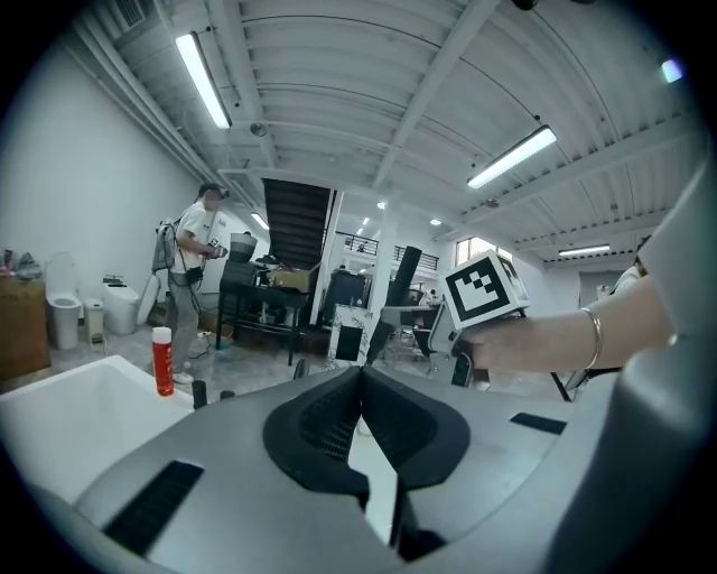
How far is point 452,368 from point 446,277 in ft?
0.372

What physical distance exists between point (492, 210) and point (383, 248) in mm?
2325

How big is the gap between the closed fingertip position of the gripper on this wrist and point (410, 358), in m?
3.652

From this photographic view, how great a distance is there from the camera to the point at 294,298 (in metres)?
2.103

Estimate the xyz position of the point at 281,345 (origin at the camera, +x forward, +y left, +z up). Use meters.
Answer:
(2.635, 1.320, -1.068)

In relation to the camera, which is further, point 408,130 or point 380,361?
point 380,361

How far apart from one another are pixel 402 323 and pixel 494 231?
5.080 meters

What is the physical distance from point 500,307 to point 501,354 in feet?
0.193

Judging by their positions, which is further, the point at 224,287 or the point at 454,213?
the point at 454,213

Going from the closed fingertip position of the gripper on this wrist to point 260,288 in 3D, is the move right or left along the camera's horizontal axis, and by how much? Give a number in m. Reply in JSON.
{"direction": "left", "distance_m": 1.285}

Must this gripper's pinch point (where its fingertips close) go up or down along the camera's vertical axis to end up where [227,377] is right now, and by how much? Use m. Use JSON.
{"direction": "down", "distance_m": 0.974}

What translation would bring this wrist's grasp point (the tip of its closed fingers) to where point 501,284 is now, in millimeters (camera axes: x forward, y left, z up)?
(29, -133, 52)

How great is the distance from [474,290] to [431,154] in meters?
2.870

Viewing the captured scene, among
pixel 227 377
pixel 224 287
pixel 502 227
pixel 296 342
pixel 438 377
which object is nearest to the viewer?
pixel 438 377

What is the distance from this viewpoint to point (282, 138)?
6.824ft

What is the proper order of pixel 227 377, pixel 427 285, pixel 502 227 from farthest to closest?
pixel 427 285 → pixel 502 227 → pixel 227 377

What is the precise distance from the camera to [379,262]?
2938 millimetres

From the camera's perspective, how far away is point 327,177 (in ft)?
8.937

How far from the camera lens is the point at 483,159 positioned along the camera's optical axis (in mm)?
1811

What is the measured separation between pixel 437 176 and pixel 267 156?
2.900m

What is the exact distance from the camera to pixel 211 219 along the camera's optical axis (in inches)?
132.87

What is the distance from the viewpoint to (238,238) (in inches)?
98.05

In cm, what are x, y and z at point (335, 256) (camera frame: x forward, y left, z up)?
(428.8, 61.3, 69.7)

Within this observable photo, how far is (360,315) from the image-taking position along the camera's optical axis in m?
2.301

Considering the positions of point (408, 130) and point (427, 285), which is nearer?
point (408, 130)

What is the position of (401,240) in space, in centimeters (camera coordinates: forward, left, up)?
(856.6, -220.9, 224.0)

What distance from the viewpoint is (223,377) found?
1397 millimetres
